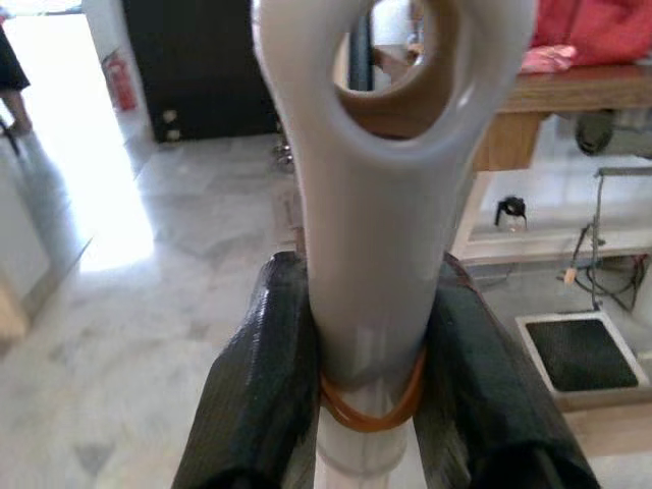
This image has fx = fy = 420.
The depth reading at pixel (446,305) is 3 inches.
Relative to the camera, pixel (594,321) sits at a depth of 42 inches.
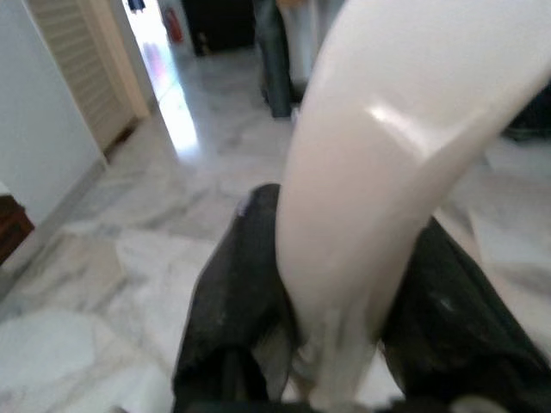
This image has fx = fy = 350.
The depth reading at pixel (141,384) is 35 inches.
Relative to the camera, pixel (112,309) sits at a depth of 42 inches.
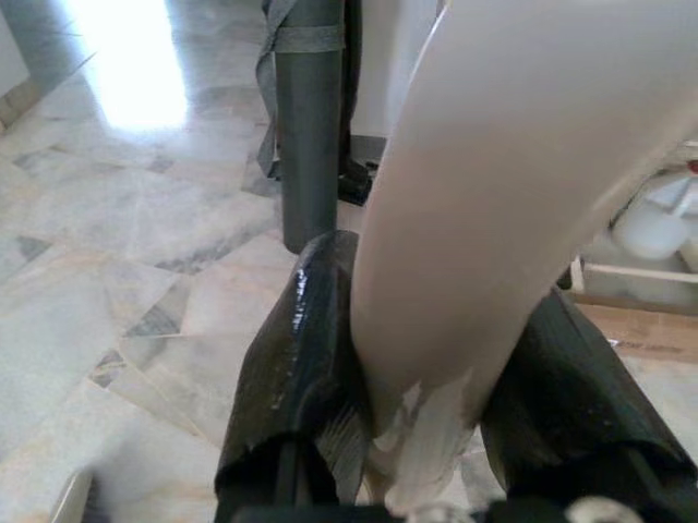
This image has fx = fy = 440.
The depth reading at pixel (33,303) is 36 inches.
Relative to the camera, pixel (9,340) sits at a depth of 34 inches.
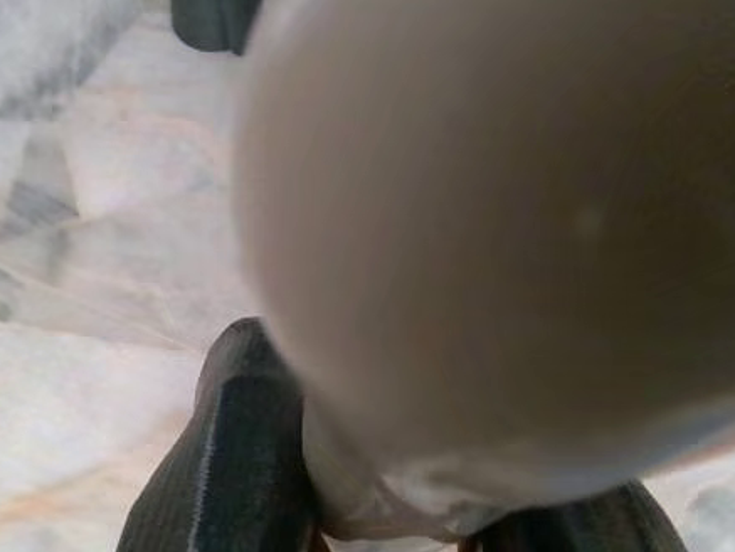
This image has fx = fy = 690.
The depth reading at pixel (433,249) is 3 inches.
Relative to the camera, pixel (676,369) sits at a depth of 3 inches.
